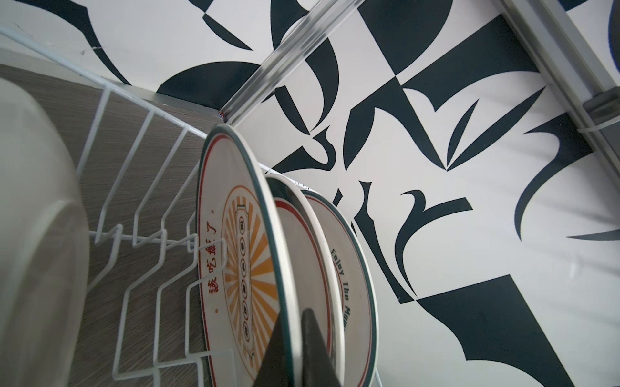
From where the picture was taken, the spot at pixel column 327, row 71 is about 396 millimetres away.
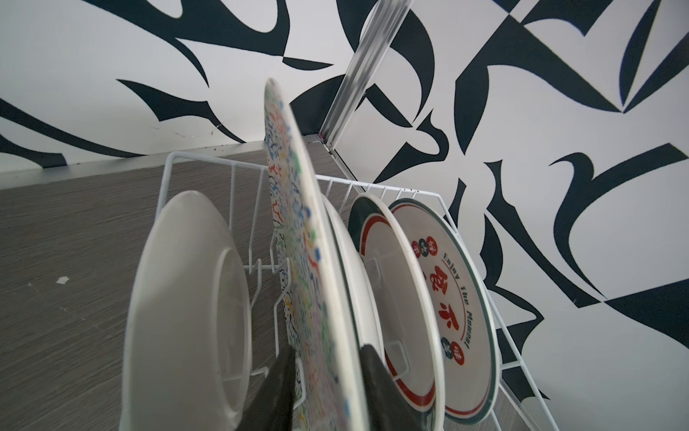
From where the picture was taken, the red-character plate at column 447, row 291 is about 218 millimetres away.
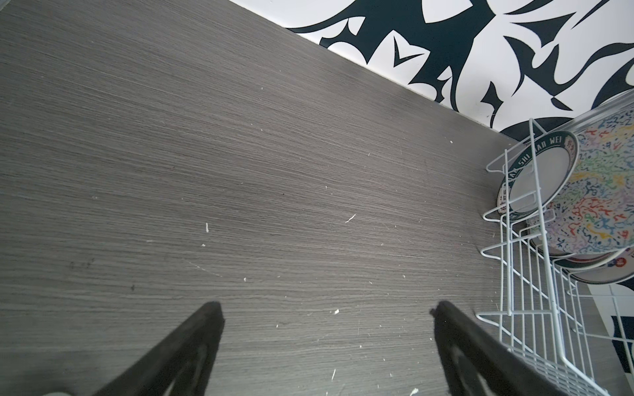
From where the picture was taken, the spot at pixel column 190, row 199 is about 246 millimetres away.
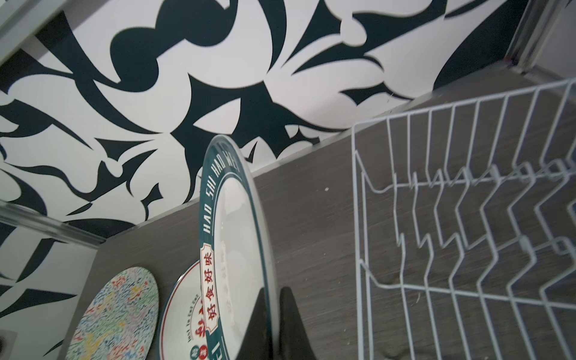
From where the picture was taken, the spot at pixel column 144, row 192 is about 556 millimetres away.
